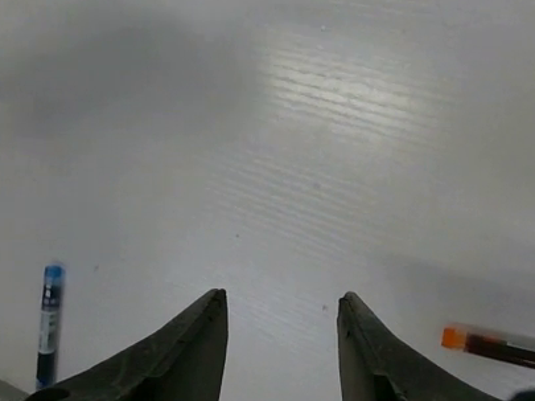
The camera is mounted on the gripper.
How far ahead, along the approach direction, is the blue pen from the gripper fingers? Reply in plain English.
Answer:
The axial distance from the jaws to the blue pen is 10.5 cm.
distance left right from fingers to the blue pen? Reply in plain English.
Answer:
I need to move sideways to line up with the blue pen, and the move is 15.0 cm to the left.
